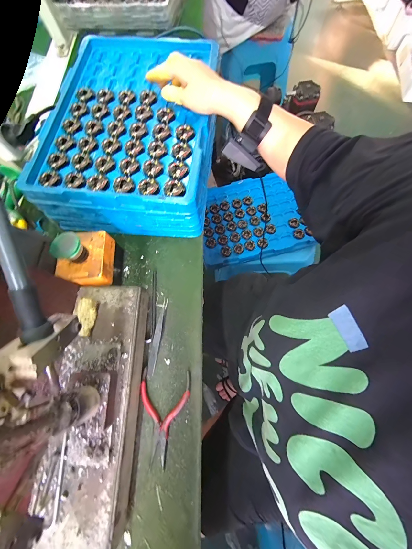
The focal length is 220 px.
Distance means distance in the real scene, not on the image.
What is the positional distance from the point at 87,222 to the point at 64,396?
28.1cm

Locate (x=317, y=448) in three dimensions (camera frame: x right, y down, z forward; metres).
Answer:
(0.099, 0.154, 0.194)

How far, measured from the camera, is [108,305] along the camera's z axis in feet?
1.036

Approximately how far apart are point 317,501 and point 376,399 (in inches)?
4.27

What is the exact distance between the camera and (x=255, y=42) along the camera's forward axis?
95.4cm

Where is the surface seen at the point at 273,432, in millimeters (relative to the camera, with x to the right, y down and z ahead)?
(73, 173, 240)

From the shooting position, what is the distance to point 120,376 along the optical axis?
28.1 centimetres

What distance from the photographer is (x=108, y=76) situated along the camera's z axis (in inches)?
16.59

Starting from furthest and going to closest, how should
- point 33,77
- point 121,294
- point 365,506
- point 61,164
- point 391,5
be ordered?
point 391,5, point 33,77, point 61,164, point 121,294, point 365,506

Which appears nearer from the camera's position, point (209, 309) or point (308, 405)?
point (308, 405)

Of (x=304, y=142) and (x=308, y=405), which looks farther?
(x=304, y=142)

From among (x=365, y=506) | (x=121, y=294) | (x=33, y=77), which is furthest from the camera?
(x=33, y=77)

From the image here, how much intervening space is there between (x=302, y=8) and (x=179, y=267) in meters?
1.291

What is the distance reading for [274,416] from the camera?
0.240m

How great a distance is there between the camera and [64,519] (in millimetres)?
243

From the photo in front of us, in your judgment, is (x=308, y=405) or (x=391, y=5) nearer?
(x=308, y=405)

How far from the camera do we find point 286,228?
2.240 ft

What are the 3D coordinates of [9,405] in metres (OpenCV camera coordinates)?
(-0.148, 0.098, 0.165)

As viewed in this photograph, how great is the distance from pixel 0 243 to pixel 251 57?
1.361m

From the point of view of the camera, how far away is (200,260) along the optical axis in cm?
38.7

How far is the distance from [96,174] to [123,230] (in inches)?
3.73

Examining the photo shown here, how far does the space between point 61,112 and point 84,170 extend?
14.4 centimetres

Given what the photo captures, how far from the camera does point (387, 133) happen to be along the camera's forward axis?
4.961ft
